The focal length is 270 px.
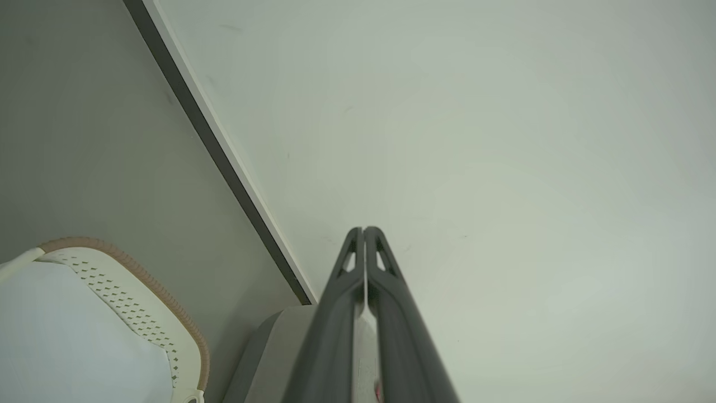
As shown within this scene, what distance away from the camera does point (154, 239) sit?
1.705 feet

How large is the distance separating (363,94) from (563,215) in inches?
23.35

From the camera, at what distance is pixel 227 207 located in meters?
0.734

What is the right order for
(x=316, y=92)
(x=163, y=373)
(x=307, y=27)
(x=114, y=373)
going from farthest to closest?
(x=316, y=92) → (x=307, y=27) → (x=163, y=373) → (x=114, y=373)

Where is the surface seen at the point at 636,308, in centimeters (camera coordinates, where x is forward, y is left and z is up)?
(86.4, -93.0, -31.5)

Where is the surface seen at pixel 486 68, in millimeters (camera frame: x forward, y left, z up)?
(523, -250, 284)

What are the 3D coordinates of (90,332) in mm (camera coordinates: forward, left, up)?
(343, 356, -157)

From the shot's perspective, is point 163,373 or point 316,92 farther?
point 316,92

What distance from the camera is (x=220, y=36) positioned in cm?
53.4

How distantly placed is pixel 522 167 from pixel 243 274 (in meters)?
0.767

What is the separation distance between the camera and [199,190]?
0.644 meters

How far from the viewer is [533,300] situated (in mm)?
897

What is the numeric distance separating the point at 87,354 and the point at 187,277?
0.807ft

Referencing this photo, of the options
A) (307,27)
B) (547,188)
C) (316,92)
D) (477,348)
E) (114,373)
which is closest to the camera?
(114,373)

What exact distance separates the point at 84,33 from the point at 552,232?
1099mm

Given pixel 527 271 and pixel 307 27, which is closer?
pixel 307 27

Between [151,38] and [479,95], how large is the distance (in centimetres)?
68.7

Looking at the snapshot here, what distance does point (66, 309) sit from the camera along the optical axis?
1.057ft

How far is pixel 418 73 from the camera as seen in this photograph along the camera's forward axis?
54.2 cm

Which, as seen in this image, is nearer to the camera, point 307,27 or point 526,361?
point 307,27

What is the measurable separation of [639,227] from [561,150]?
1.146 feet

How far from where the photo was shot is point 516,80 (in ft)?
1.735

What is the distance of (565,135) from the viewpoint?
0.578 m
